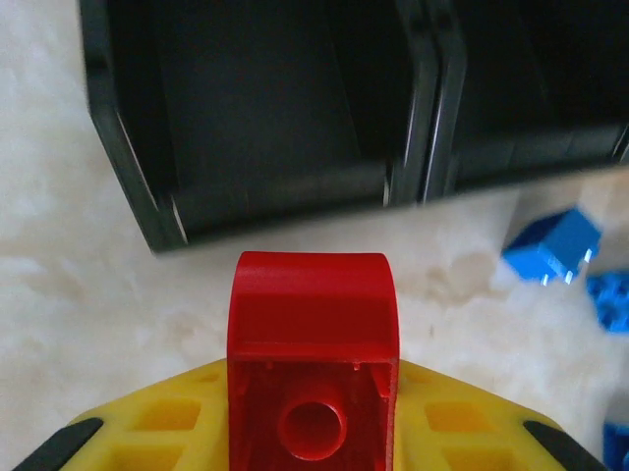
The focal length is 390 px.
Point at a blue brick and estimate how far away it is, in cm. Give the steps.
Pixel: (548, 250)
Edges: (524, 278), (586, 216)
Span in the image = sqrt((586 - 524)**2 + (278 - 216)**2) = 88 px
Physical span ~ 4.2 cm
Distance = focal length * physical span / span in the image = 390 * 4.2 / 88 = 18.6 cm
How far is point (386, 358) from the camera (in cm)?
6.8
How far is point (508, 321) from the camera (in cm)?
20.3
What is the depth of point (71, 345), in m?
0.180
